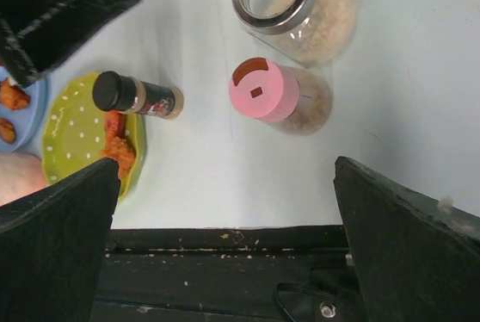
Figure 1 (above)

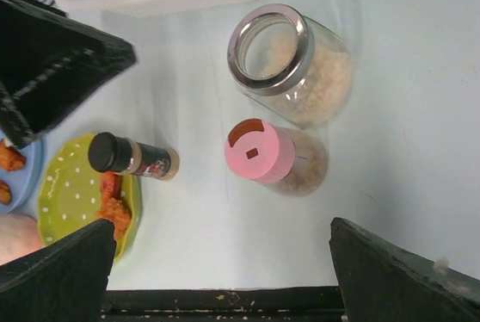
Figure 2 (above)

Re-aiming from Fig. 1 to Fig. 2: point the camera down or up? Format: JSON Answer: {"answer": "up"}
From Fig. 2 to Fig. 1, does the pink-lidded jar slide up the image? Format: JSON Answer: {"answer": "yes"}
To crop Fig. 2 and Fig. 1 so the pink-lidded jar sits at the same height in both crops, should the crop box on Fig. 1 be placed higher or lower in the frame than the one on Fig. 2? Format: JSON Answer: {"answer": "higher"}
